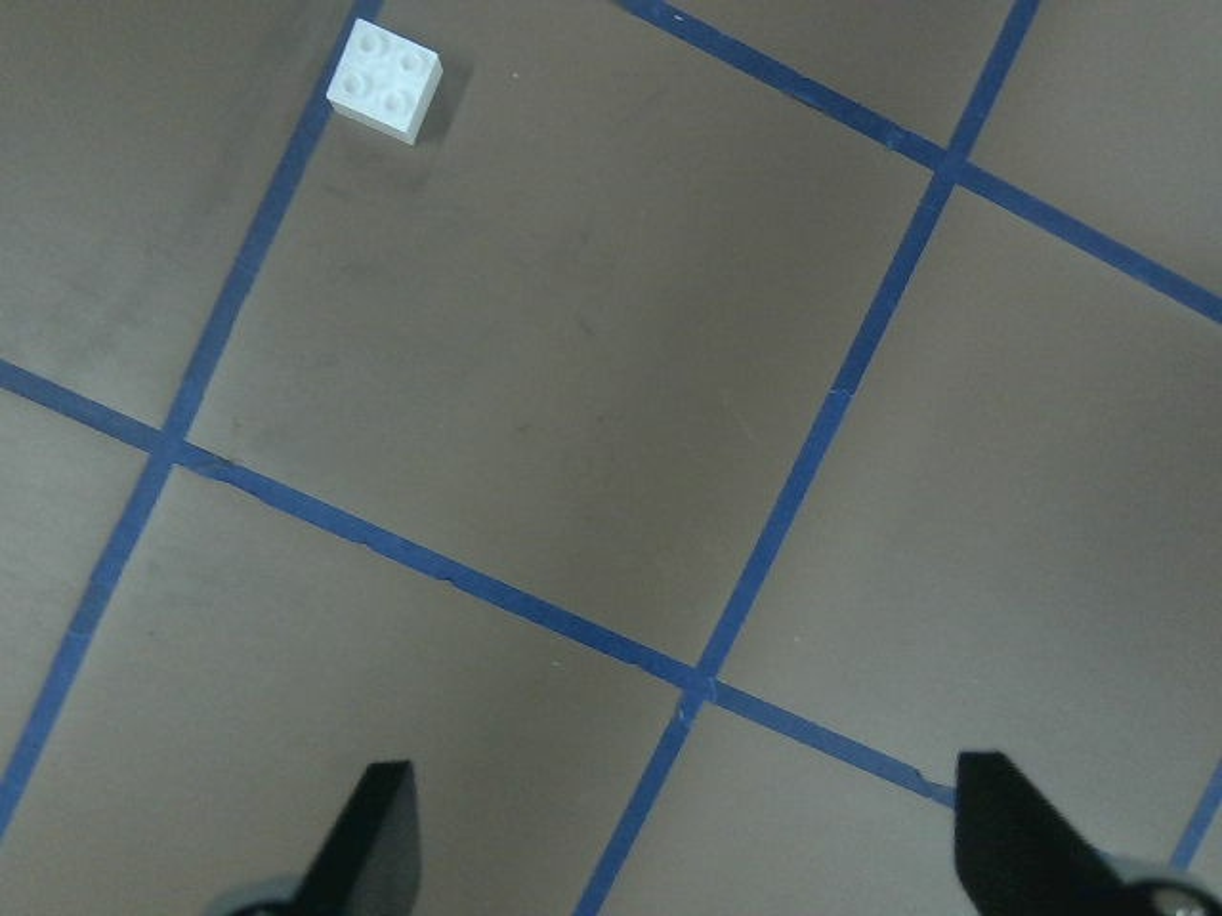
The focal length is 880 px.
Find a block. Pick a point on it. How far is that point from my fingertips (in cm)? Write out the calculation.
Where the fingertips would meet: pixel (682, 783), depth ≈ 16.0 cm
Block: pixel (384, 84), depth ≈ 33.0 cm
Ahead = object depth − fingertip depth = 33.0 − 16.0 = 17.0 cm
Right of the fingertips ≈ -10.0 cm
Down from the fingertips ≈ -19.7 cm
Total distance = √(ahead² + right² + down²) = √(17.0² + (-10.0)² + (-19.7)²) = 27.9 cm
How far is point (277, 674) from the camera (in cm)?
36.3
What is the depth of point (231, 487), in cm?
35.6
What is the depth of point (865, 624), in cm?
38.0
